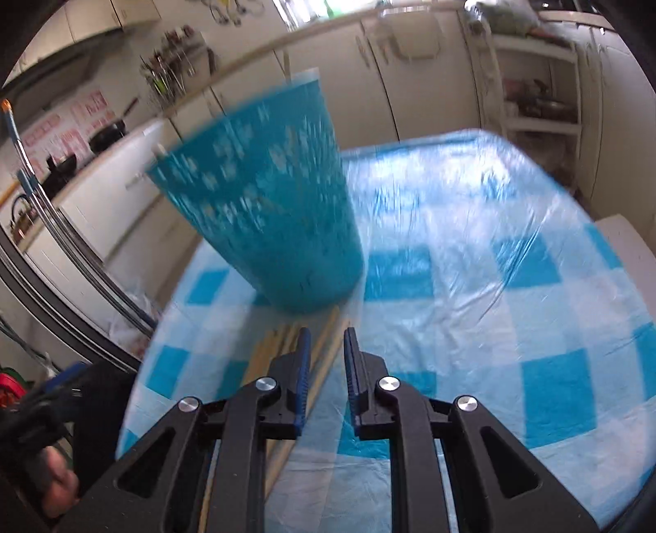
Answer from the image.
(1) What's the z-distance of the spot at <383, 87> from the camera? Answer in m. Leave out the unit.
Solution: 0.76
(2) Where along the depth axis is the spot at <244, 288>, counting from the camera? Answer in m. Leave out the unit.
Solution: 0.26
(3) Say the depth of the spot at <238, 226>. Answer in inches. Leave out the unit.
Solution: 5
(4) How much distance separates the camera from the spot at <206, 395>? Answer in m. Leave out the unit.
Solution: 0.18
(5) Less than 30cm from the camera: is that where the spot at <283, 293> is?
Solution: Yes
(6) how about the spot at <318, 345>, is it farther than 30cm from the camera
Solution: No
